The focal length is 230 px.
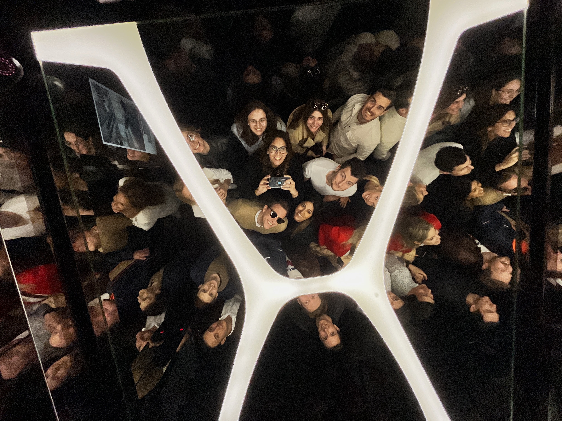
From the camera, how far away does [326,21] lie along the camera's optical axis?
0.51m

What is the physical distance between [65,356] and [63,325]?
0.27 ft

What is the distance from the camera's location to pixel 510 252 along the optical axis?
2.25 ft

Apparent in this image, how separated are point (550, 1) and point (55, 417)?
1530 millimetres

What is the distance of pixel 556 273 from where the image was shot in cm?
64

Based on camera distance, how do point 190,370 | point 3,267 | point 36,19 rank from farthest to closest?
point 190,370
point 3,267
point 36,19

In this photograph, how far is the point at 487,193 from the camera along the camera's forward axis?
2.23 feet

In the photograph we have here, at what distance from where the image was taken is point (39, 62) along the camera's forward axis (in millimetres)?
474

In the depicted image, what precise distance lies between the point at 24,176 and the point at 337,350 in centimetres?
95

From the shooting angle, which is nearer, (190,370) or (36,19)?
(36,19)

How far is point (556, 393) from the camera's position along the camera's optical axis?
0.66 metres

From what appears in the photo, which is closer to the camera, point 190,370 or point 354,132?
point 354,132

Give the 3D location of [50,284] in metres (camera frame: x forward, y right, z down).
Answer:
(0.57, -0.57, 0.18)

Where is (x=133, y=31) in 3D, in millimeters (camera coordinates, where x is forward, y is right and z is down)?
(462, -297, -361)

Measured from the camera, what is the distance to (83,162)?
1.81 feet

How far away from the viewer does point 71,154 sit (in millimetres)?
532

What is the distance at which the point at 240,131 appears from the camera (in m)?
0.58

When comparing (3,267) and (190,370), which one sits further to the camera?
(190,370)

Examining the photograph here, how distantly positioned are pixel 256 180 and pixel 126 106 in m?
0.33

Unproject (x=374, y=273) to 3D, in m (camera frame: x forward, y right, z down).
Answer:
(0.64, 0.26, 0.18)

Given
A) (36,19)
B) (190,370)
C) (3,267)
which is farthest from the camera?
(190,370)

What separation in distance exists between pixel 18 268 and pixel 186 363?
503mm

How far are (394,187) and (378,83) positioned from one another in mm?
256
